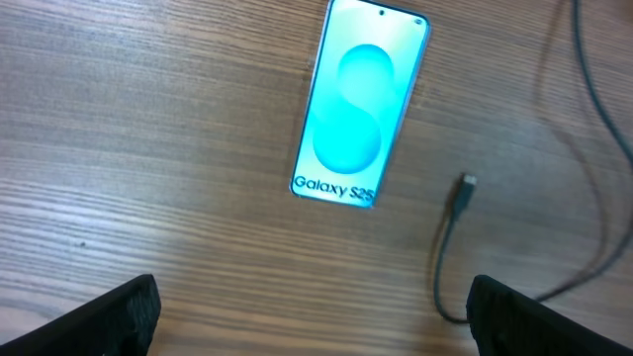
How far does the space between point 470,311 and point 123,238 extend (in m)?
0.266

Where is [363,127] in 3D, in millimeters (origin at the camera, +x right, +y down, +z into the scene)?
(34, -38, 237)

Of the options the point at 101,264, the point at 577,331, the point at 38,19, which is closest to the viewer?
the point at 577,331

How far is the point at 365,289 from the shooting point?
0.297m

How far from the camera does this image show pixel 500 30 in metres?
0.229

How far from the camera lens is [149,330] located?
0.297ft

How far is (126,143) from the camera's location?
237mm

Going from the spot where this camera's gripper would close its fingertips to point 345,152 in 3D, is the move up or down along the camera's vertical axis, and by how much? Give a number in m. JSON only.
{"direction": "up", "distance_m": 0.054}

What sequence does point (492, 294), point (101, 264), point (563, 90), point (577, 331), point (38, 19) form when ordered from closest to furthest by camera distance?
point (577, 331), point (492, 294), point (38, 19), point (563, 90), point (101, 264)

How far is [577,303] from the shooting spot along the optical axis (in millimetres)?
321

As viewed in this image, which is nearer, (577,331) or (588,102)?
(577,331)

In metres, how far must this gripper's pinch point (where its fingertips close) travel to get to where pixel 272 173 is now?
0.166

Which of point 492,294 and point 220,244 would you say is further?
point 220,244

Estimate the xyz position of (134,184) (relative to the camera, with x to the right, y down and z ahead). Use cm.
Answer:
(-14.3, 0.4, 24.8)

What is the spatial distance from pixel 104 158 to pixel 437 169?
0.260 m

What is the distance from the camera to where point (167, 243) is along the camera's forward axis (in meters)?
0.267

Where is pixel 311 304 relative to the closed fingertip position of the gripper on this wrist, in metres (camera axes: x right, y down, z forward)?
(-0.005, 0.083, 0.203)

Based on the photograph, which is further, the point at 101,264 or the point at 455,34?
the point at 101,264

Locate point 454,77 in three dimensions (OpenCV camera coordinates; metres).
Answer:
(0.102, -0.075, 0.237)

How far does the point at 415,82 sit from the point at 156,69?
18.5 cm

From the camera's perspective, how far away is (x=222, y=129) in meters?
0.239

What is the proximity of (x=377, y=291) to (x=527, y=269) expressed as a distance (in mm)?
145

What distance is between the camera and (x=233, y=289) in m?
0.287

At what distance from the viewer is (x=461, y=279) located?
0.301 meters

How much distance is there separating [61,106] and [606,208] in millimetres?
453

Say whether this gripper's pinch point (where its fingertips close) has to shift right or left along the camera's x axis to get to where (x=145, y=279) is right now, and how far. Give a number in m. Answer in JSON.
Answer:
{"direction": "left", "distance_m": 0.047}

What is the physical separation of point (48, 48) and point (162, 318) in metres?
0.233
